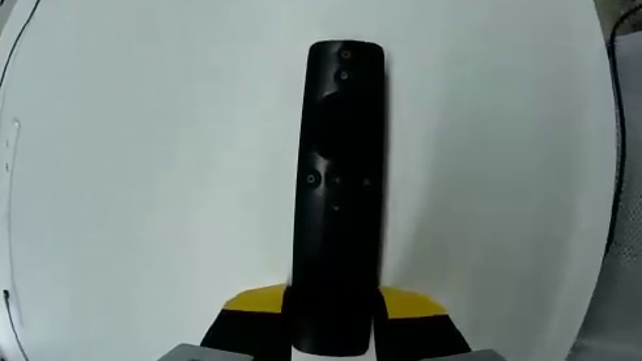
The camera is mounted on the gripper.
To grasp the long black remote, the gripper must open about 4 cm.
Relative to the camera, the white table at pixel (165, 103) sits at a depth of 14 cm.
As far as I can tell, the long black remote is 11 cm from the camera.
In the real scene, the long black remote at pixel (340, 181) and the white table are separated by 12 cm, point to point.
